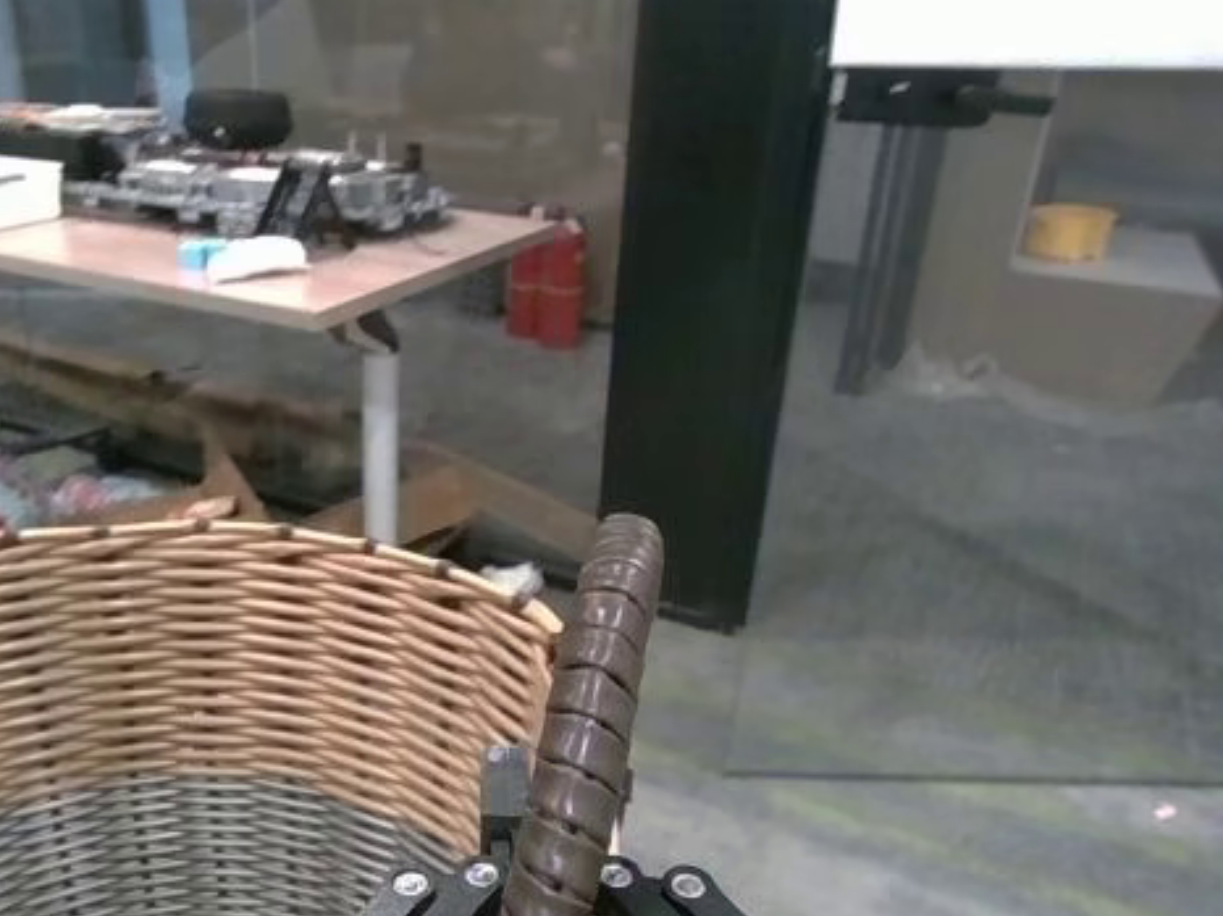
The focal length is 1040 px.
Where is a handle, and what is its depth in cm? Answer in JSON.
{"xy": [578, 786], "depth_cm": 13.8}
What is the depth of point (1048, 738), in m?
1.546
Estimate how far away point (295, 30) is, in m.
2.009
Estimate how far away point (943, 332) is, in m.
1.276
